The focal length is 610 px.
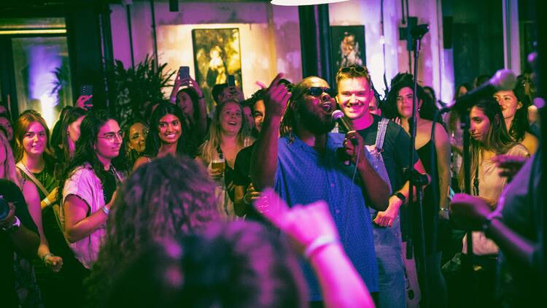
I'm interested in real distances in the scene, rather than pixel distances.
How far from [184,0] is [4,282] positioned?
694cm

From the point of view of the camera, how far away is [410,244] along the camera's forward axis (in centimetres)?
343

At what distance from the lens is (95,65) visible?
8.27 metres

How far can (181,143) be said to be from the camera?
4363 mm

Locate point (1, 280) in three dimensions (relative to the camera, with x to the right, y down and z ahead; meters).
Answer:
(-1.29, 0.60, 2.88)

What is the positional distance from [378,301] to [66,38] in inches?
276

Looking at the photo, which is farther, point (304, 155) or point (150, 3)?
point (150, 3)

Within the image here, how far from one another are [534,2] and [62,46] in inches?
326

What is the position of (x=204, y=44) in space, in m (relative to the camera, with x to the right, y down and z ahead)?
(-1.06, -1.68, 9.38)

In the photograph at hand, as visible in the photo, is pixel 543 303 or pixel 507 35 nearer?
pixel 543 303

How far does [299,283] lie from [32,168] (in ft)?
13.0

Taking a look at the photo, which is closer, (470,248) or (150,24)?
(470,248)

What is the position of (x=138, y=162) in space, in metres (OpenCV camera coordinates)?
(-0.84, 0.05, 3.83)

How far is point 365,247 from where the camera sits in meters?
2.60

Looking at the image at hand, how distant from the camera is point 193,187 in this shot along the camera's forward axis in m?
1.62

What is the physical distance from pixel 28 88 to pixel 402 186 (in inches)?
261

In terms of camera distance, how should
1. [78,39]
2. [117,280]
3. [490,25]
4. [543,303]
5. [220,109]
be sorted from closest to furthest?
[117,280]
[543,303]
[220,109]
[78,39]
[490,25]

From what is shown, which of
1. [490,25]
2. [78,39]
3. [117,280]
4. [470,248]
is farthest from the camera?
[490,25]

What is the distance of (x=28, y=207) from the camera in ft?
11.3

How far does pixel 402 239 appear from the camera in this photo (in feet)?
12.2

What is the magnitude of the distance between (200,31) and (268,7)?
1.20 meters

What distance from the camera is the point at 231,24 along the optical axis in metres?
9.58

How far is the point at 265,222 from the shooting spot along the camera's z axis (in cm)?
312
